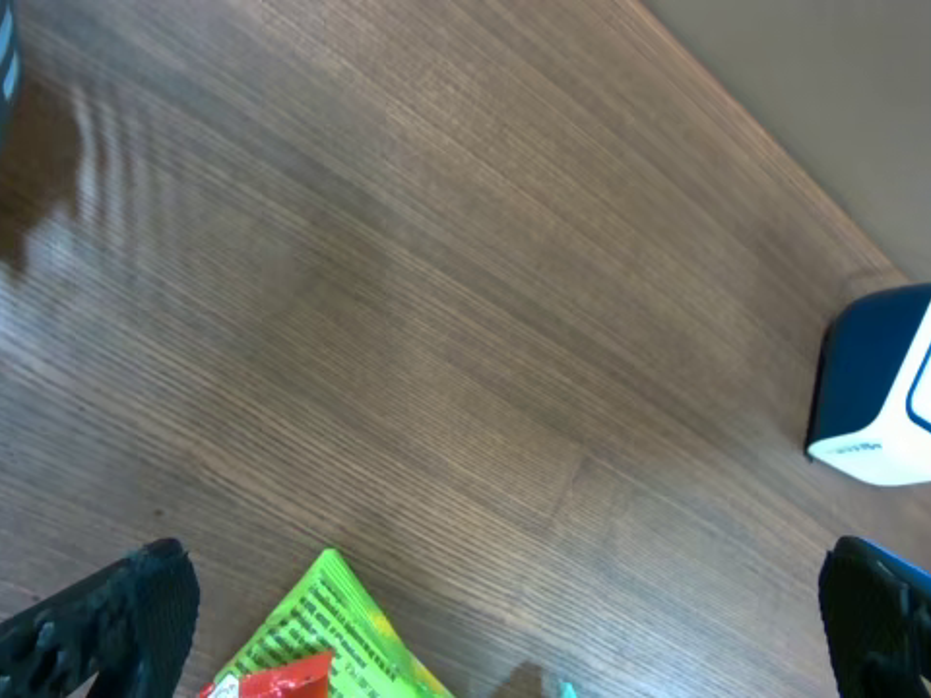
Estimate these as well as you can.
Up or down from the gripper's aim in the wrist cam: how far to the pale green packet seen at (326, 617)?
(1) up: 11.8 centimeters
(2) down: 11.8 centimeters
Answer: (2) down: 11.8 centimeters
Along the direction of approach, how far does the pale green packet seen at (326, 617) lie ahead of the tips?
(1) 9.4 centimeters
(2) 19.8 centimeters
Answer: (1) 9.4 centimeters
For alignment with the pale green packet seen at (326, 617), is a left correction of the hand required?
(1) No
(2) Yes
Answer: (2) Yes
